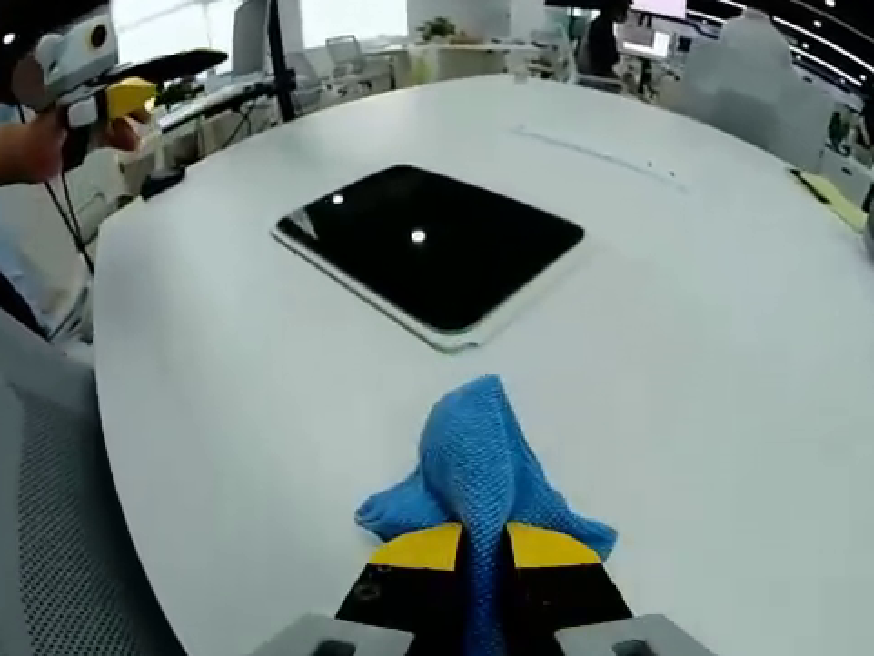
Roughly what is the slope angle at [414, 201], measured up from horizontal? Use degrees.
1

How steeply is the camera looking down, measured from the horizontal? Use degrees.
45

